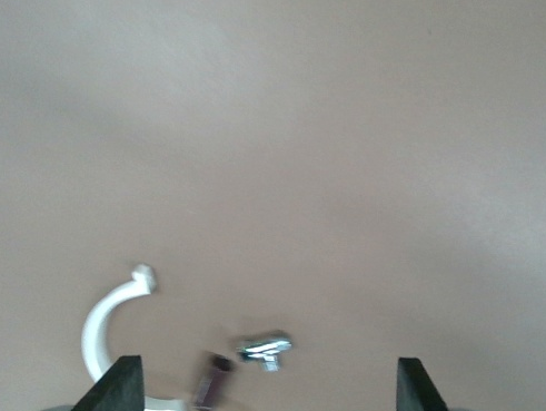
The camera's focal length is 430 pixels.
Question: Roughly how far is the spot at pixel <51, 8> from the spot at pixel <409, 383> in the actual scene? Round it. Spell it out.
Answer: Fifty-two centimetres.

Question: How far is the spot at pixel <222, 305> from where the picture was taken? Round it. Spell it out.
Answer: Fifty-one centimetres.

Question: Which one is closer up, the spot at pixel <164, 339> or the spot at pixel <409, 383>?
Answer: The spot at pixel <409, 383>.

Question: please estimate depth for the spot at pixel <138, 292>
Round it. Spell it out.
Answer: Fifty centimetres.

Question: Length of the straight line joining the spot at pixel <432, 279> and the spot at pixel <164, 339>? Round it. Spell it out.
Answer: Thirty-two centimetres.

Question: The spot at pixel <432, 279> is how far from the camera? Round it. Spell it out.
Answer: Forty-eight centimetres.

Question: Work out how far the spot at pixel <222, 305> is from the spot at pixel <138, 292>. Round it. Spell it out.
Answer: Ten centimetres.

